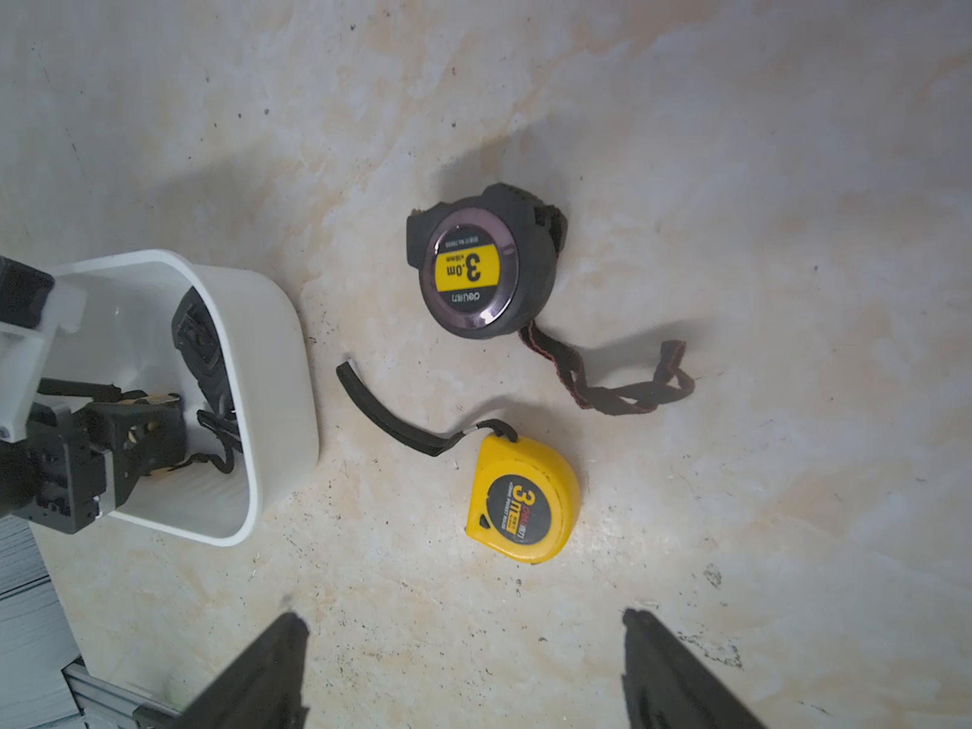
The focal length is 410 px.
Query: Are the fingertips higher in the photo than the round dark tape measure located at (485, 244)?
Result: No.
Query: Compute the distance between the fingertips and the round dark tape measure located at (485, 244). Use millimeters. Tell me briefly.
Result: About 129 mm straight-line.
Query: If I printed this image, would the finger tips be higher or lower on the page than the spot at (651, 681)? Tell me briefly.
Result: In the image, the finger tips appear higher than the spot at (651, 681).
